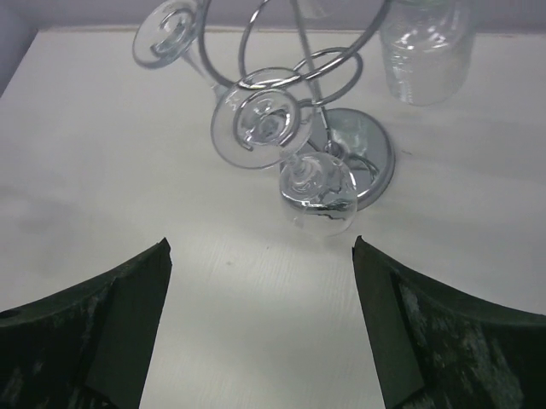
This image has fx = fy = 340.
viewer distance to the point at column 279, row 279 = 41.5 cm
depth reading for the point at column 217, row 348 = 41.1 cm
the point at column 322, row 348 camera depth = 37.4 cm
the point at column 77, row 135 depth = 62.7 cm
